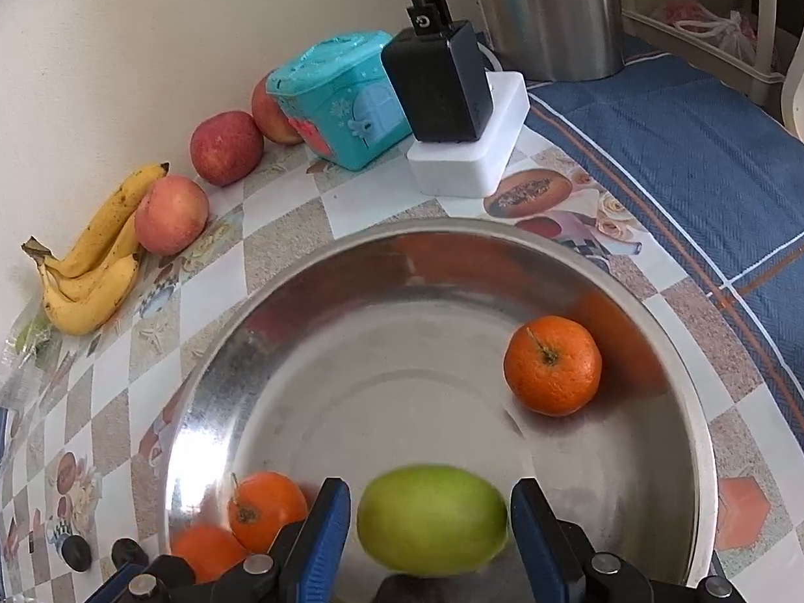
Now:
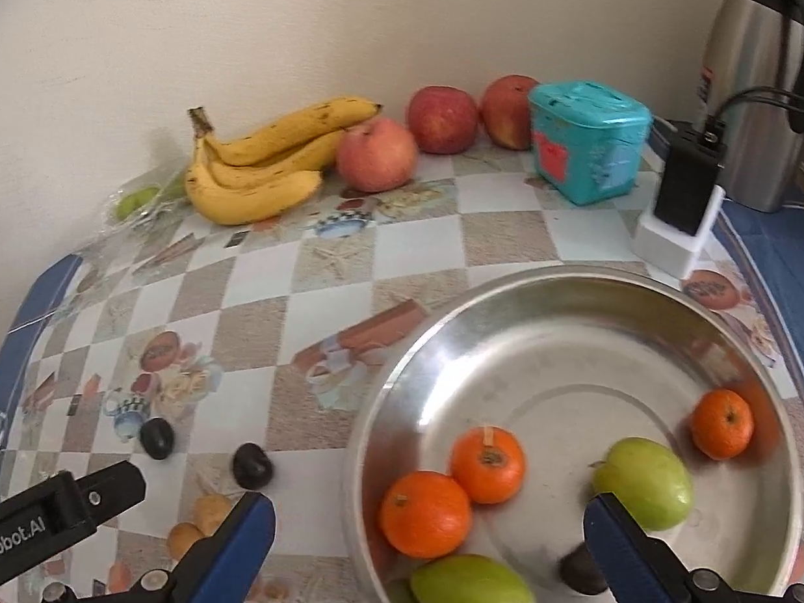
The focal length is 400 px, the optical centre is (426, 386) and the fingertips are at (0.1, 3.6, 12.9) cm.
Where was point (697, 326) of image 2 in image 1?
[486, 251]
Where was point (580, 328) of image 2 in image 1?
[358, 313]
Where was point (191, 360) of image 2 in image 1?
[84, 474]
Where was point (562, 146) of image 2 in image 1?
[306, 120]
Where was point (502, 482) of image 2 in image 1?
[260, 535]
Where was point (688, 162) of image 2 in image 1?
[417, 61]
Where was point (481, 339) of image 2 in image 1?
[255, 372]
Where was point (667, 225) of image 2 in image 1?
[439, 144]
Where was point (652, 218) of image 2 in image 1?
[419, 145]
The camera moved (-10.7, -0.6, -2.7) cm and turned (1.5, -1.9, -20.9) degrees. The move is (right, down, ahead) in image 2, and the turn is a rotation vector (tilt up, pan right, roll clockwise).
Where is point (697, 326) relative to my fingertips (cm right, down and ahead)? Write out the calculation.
In image 1: (486, 251)
Lens distortion: too large to triangulate
Depth by eye: about 18.9 cm
Right of the camera: about 15.6 cm
Down from the camera: about -3.5 cm
From the fingertips = (right, down, depth) - fingertips = (15.6, -3.5, 18.9) - (0.1, 3.6, 12.9) = (15.5, -7.1, 6.0) cm
Is that point where the fingertips would close? no
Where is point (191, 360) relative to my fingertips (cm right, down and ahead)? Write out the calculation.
In image 1: (84, 474)
Lens distortion: too large to triangulate
Depth by eye: about 27.7 cm
Right of the camera: about -18.6 cm
Down from the camera: about -2.1 cm
From the fingertips = (right, down, depth) - fingertips = (-18.6, -2.1, 27.7) - (0.1, 3.6, 12.9) = (-18.7, -5.7, 14.8) cm
Is that point where the fingertips would close? no
